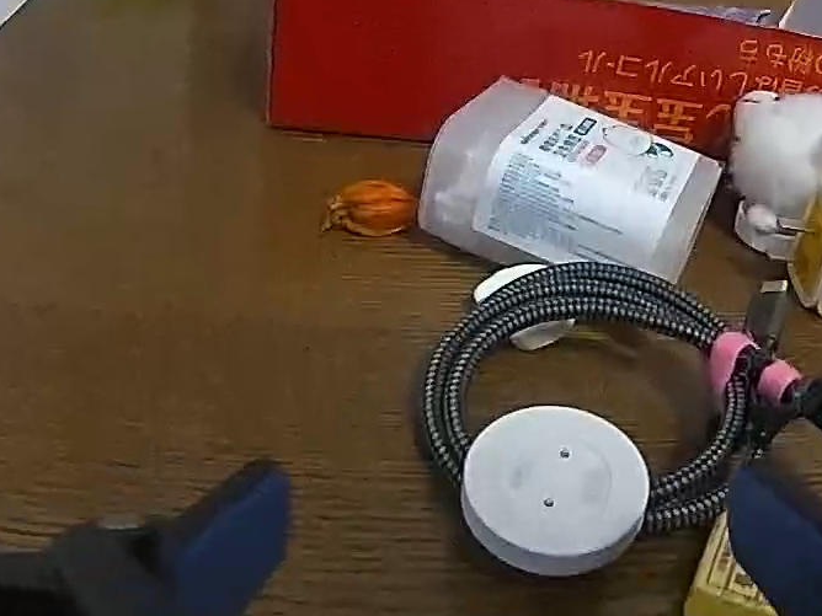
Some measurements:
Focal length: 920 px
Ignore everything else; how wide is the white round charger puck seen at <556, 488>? About 4.1 cm.
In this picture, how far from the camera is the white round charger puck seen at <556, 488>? About 19.6 cm.
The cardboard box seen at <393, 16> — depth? About 33.3 cm.
